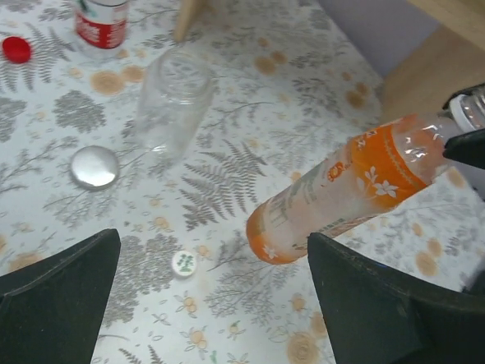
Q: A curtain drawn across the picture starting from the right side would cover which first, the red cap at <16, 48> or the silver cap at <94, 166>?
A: the silver cap
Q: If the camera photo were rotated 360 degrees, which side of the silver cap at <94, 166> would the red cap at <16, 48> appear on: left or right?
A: left
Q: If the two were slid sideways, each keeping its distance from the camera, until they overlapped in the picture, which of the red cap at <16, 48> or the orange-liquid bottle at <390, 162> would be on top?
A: the orange-liquid bottle
